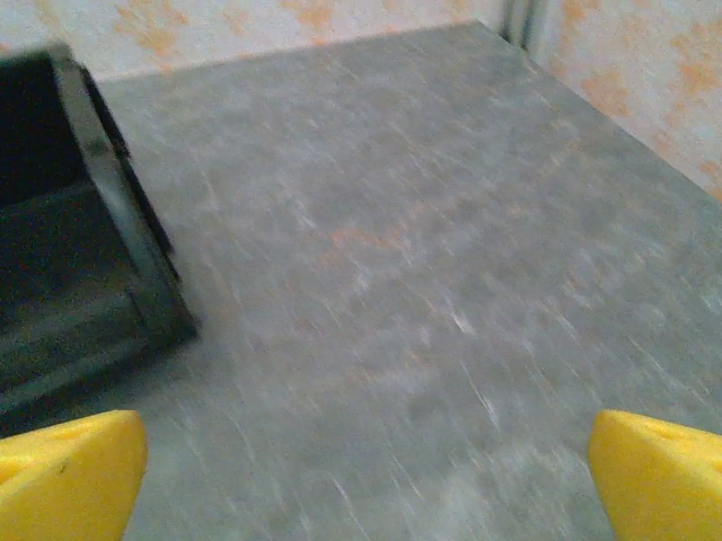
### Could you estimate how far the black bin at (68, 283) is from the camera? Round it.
Approximately 9 inches.

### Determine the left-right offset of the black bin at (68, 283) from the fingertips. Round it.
It comes to 6 inches left.

